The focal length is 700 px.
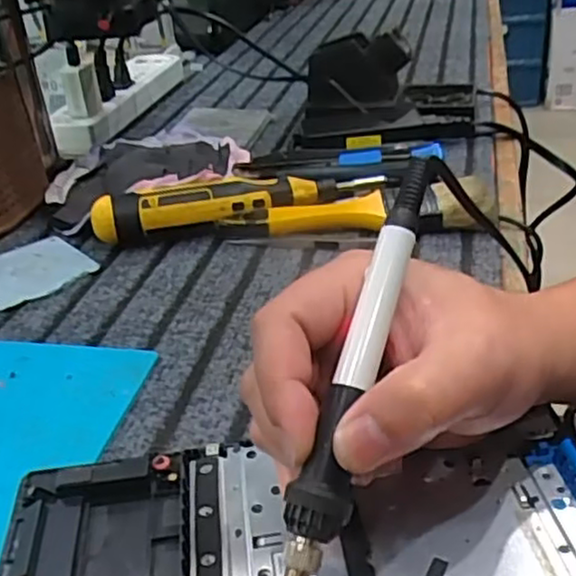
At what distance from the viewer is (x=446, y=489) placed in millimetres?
292

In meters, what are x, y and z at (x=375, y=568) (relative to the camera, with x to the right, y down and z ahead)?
(0.033, 0.106, 0.263)

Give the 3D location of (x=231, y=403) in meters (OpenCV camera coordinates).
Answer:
(-0.029, 0.059, 0.358)

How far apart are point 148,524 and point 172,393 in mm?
90

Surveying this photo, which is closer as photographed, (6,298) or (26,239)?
(6,298)

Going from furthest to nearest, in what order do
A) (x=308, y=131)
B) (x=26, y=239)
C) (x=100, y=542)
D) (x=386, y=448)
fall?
(x=308, y=131)
(x=26, y=239)
(x=100, y=542)
(x=386, y=448)

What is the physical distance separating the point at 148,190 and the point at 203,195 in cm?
4.5

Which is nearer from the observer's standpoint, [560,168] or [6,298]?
[6,298]

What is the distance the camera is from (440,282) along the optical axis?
266mm

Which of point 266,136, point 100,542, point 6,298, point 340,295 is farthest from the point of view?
point 266,136

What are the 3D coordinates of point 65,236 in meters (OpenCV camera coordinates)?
(-0.171, -0.039, 0.544)

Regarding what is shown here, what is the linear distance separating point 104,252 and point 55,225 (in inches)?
2.72

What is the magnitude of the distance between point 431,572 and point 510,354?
8.8cm

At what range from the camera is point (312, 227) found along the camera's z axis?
502 mm

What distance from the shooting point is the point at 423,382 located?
0.220m

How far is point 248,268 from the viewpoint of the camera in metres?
0.478

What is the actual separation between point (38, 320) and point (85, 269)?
61mm

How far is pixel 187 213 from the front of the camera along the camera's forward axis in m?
0.506

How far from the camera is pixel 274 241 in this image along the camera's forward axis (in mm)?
500

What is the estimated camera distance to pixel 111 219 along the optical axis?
19.78 inches

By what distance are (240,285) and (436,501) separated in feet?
0.704

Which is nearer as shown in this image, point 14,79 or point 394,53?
point 14,79

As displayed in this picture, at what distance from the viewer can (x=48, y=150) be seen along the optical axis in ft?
2.155
